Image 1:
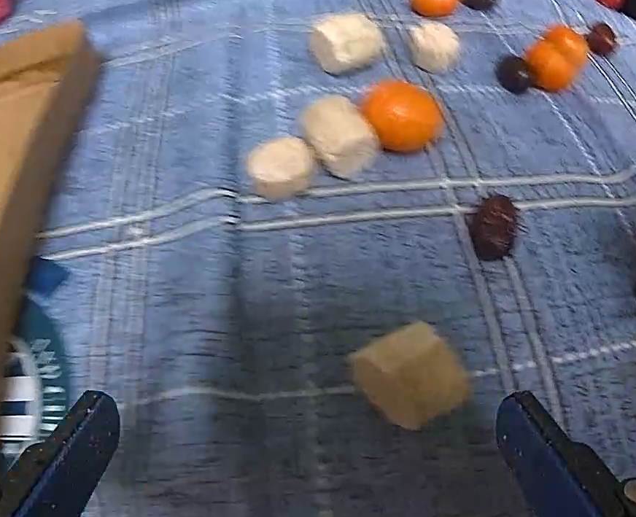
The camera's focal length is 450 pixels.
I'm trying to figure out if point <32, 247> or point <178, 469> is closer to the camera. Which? Point <178, 469>.
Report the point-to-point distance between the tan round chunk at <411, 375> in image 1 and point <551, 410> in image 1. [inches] 2.4 inches.
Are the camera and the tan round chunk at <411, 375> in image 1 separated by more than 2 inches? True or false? True.
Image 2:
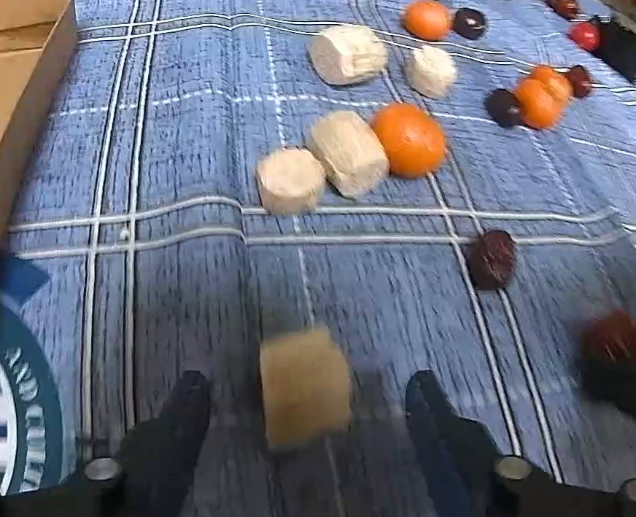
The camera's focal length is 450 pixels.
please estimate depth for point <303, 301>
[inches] 6.4 inches.
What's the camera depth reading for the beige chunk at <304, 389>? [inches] 4.8 inches.
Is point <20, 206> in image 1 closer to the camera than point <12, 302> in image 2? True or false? False.
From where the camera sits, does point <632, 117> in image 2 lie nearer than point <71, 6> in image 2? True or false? False.
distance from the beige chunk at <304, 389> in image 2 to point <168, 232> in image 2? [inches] 3.3 inches.
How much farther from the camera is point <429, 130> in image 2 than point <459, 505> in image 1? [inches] 2.6 inches.
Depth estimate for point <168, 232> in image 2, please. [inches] 6.5 inches.
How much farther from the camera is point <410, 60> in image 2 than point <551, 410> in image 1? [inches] 4.0 inches.
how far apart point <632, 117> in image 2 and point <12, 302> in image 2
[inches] 17.0 inches.
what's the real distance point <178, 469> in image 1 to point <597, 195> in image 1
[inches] 8.5 inches.
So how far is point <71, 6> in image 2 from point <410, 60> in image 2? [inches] 7.7 inches.
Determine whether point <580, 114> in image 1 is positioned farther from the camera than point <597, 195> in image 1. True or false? True.
